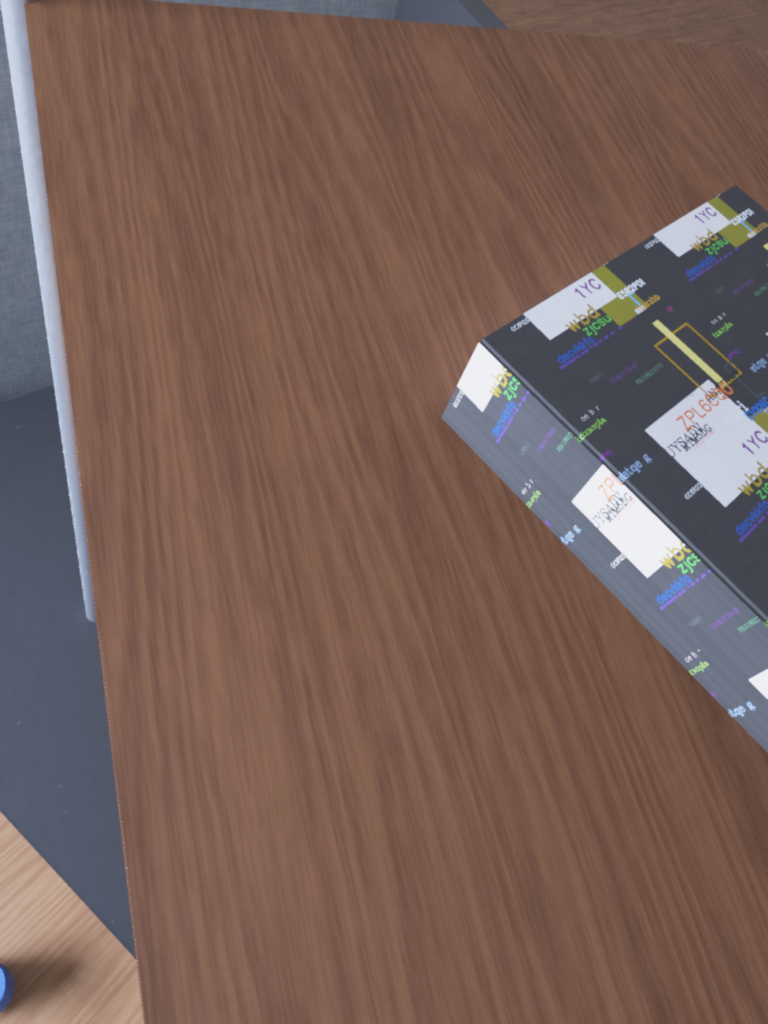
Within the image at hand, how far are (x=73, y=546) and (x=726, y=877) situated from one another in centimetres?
64.4

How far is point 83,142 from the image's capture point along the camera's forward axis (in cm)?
25.0

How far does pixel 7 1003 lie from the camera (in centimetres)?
56.4

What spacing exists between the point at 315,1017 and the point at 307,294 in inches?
6.87

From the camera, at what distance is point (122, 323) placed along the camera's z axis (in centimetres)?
22.1

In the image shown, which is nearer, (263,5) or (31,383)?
(263,5)

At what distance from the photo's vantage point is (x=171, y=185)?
0.818 ft

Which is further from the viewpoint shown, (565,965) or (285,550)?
(285,550)

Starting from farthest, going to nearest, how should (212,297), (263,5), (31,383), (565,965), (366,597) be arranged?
(31,383), (263,5), (212,297), (366,597), (565,965)

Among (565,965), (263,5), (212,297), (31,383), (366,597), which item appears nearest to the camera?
(565,965)

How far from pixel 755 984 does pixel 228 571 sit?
0.460ft

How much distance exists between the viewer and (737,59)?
1.195 feet

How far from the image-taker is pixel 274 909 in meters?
0.163

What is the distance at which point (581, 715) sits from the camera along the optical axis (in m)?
0.198

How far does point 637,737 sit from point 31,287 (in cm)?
65.7

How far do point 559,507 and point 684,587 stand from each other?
0.117 feet

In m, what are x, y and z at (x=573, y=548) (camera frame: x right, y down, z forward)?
(0.048, 0.009, 0.218)

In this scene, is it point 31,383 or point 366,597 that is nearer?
point 366,597

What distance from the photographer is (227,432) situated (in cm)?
21.3

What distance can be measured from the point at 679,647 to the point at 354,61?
225mm

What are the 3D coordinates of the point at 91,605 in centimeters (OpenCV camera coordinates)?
(-22.9, 7.3, 67.7)

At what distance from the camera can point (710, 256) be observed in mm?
241

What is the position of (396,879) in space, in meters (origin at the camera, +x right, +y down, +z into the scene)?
(0.002, 0.073, 0.171)
